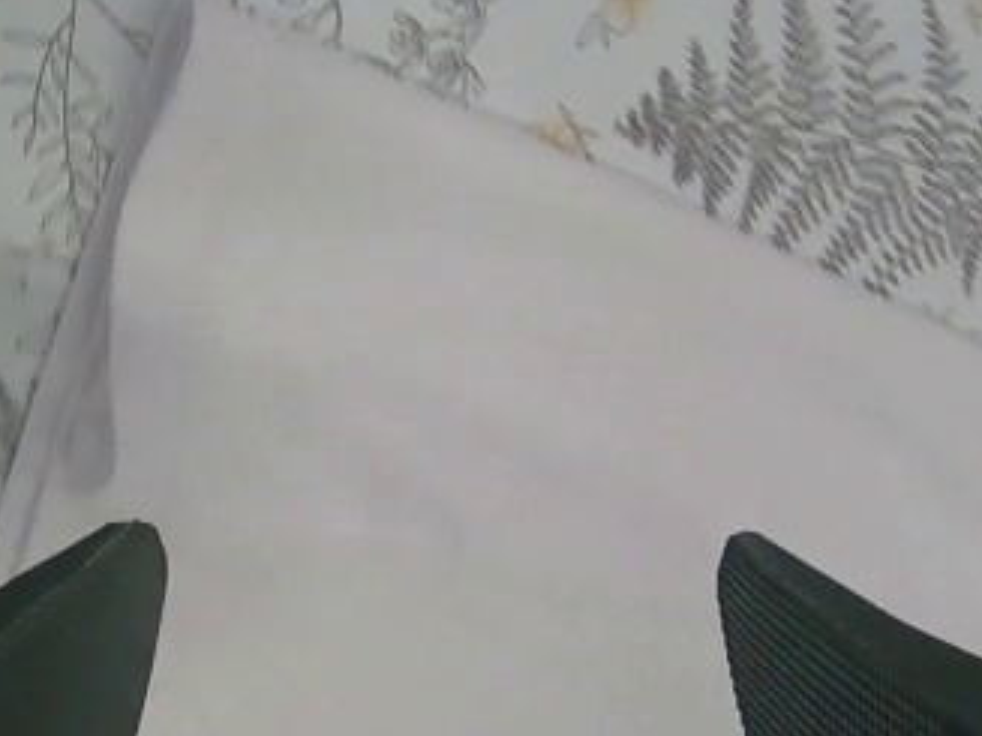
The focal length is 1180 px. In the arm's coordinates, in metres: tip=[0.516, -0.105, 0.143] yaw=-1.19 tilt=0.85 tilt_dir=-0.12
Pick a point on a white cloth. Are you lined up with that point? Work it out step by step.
White cloth: pixel (454, 401)
Going straight down, the gripper lands at: (167, 419)
Error right in the image ≈ 0.070 m
Error up in the image ≈ 0.000 m
Image right, in the arm's axes = (cos(yaw), sin(yaw)) = (cos(-1.19), sin(-1.19)) = (0.372, -0.928)
Image up, in the arm's axes = (-sin(yaw), cos(yaw)) = (0.928, 0.372)
Move = error right × image right + error up × image up = 0.070 × (0.372, -0.928) + 0.000 × (0.928, 0.372) = (0.026, -0.065) m
Target = tip + move = (0.516, -0.105) + (0.026, -0.065) = (0.542, -0.170) m
Length of the move = √(0.026² + (-0.065)²) = 0.070 m
Lined up (within 0.02 m)? 0.070 ≥ 0.02, so no
